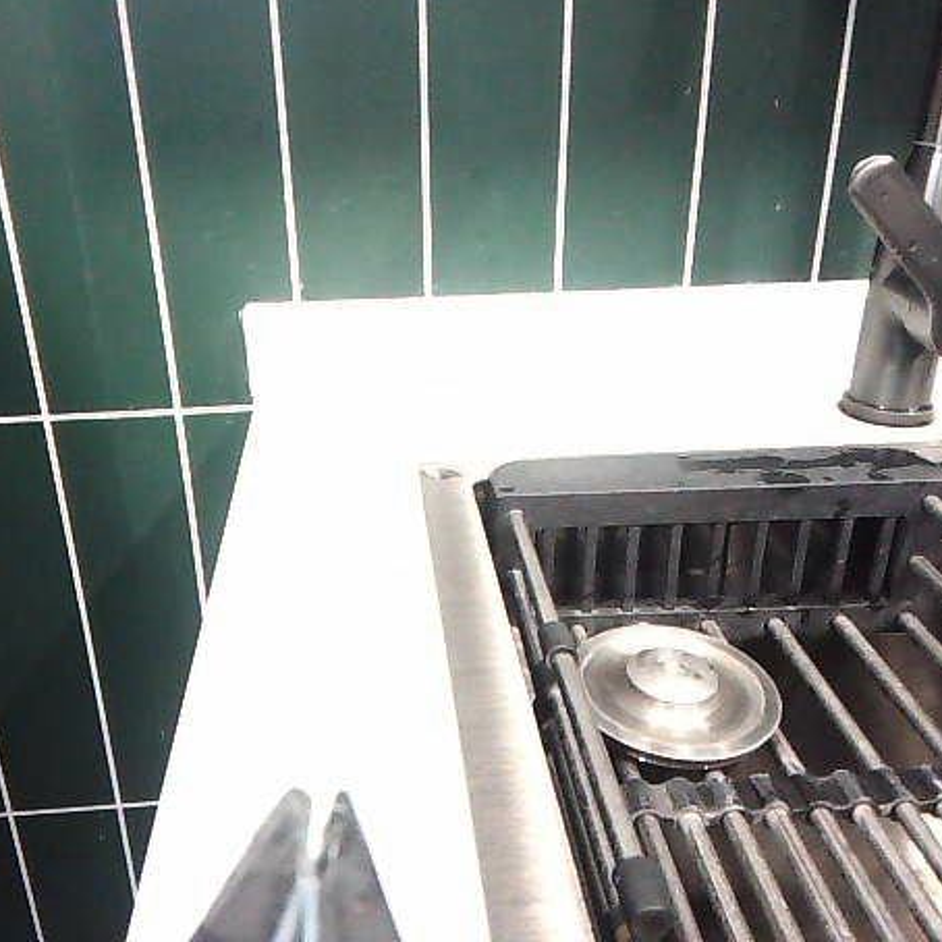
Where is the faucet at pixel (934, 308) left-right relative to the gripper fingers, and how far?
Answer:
I need to move sideways to line up with the faucet at pixel (934, 308), and the move is 0.243 metres right.
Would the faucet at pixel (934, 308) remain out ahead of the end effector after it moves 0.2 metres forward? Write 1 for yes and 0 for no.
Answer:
1
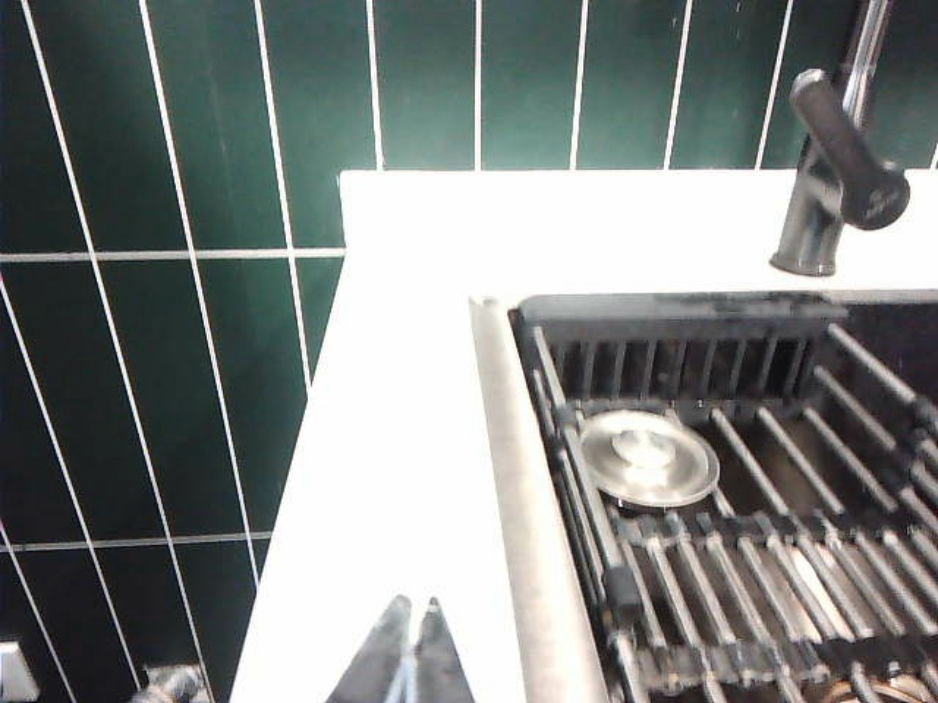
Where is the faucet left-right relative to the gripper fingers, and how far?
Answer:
I need to move sideways to line up with the faucet, and the move is 0.231 metres right.
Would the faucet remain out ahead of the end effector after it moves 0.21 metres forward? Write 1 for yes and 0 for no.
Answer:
1
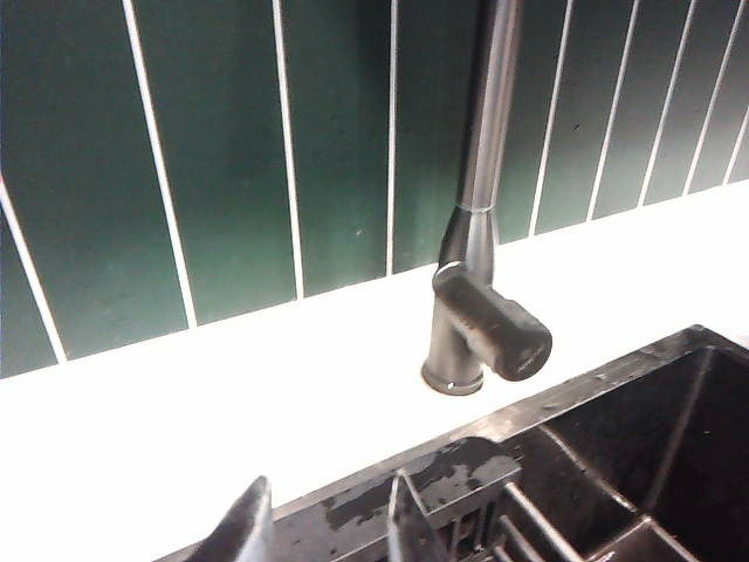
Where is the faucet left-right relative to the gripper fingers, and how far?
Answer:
I need to move sideways to line up with the faucet, and the move is 0.060 metres right.
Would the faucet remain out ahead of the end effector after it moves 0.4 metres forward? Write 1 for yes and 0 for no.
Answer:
0
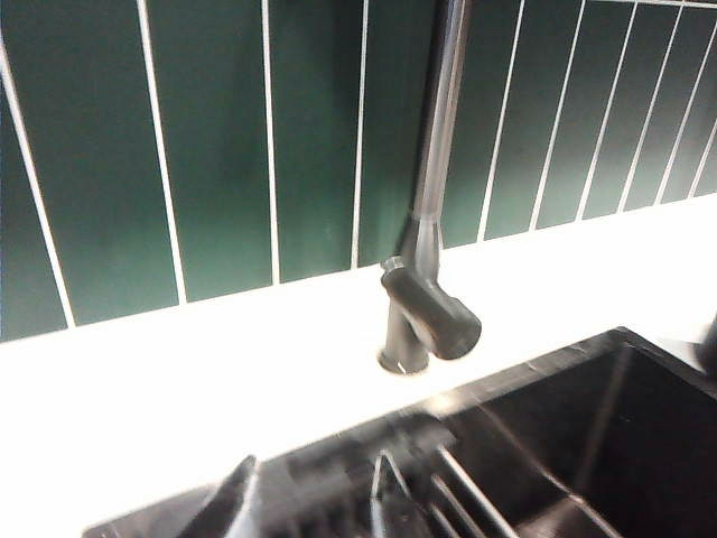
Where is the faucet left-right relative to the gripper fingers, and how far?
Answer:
I need to move sideways to line up with the faucet, and the move is 0.049 metres right.
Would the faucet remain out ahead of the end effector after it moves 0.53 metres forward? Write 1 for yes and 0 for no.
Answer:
0
